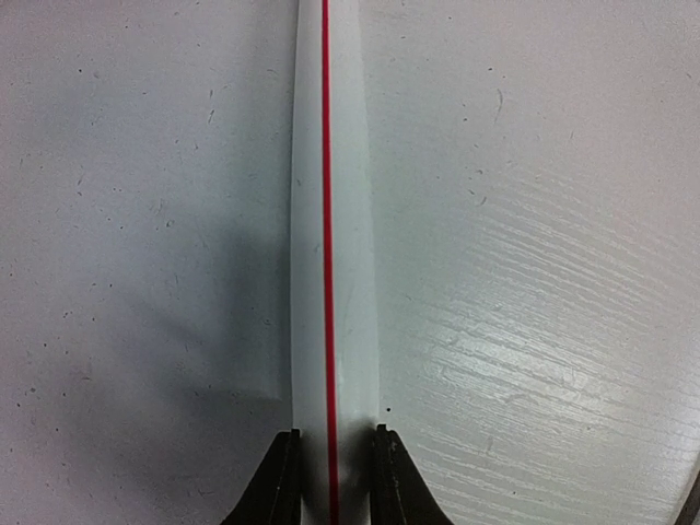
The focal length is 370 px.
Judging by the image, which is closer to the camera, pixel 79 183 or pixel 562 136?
pixel 562 136

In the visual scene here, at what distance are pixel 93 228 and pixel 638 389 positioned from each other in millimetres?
228

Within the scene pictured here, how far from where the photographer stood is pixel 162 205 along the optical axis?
0.135 m

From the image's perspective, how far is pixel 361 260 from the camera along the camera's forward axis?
122 mm

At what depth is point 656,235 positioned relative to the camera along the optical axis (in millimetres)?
110

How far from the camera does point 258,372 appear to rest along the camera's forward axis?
11.8 cm

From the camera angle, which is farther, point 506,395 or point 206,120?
point 206,120

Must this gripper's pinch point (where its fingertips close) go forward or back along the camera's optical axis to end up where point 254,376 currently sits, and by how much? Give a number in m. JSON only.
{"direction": "forward", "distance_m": 0.025}

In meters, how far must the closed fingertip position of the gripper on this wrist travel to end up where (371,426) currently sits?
0.016

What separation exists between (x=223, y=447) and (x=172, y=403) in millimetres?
25

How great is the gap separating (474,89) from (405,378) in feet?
0.364

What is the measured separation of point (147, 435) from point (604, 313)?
0.174m

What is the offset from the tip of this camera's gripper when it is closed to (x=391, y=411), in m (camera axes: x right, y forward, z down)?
(0.016, 0.017, -0.002)

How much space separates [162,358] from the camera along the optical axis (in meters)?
0.123

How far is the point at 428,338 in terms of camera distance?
0.114 m

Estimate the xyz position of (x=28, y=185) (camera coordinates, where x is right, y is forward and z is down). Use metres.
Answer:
(-0.168, 0.150, -0.038)

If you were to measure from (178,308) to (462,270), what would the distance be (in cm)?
10.0

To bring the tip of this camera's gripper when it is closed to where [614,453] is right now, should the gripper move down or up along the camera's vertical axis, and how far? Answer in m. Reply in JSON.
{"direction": "down", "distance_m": 0.020}

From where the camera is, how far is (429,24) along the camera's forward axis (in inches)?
5.52

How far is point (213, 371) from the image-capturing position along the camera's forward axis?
0.394 feet

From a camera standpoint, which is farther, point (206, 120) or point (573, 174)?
point (206, 120)

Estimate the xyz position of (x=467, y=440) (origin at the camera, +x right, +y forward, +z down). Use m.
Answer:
(0.041, 0.106, 0.060)

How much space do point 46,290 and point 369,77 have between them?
0.172 m

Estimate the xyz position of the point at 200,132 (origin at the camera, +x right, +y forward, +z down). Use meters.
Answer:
(-0.057, 0.140, -0.050)

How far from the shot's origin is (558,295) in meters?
0.112
